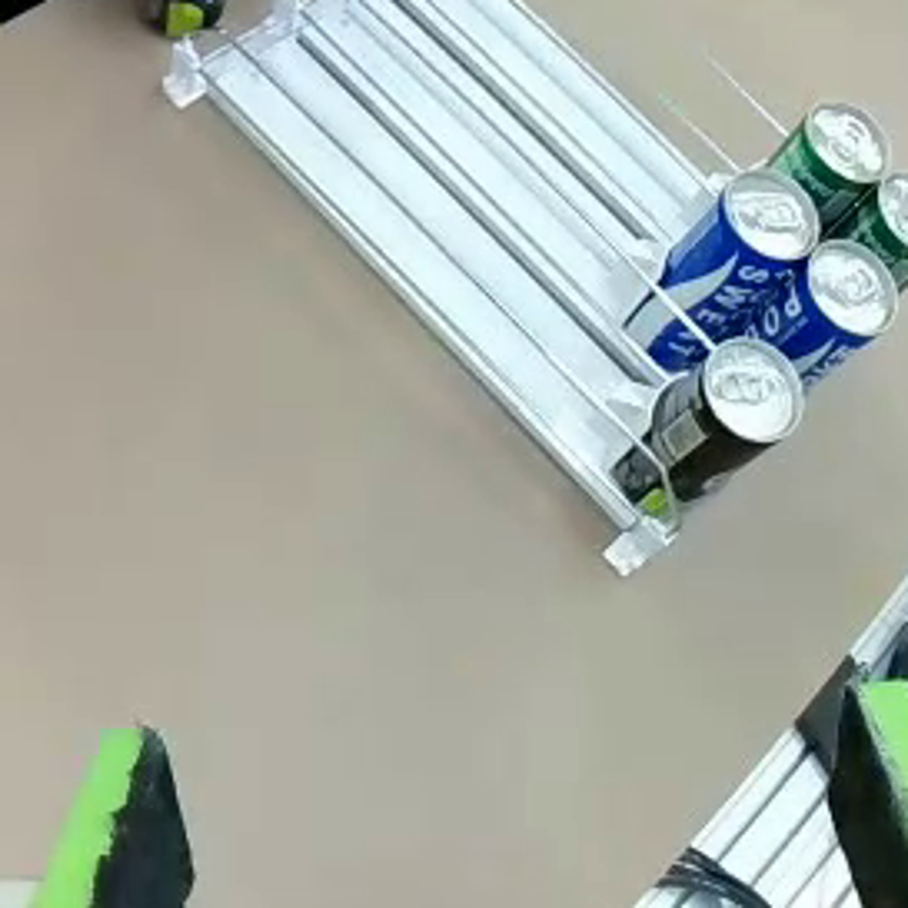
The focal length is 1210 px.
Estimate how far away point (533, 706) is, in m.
0.581
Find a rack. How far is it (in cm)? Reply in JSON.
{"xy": [460, 141], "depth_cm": 70.2}
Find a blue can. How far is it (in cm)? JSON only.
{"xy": [756, 237], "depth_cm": 55.1}
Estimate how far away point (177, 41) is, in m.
0.682
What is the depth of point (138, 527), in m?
0.570
